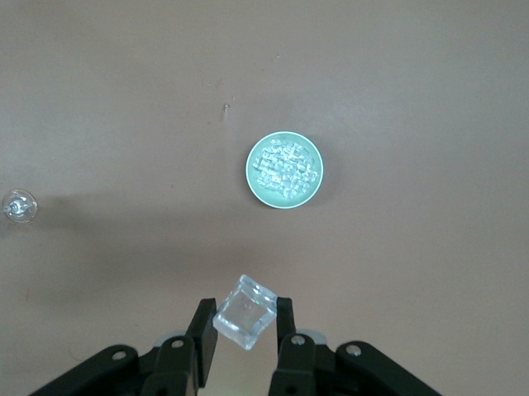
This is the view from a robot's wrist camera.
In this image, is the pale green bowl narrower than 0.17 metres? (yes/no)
Yes.

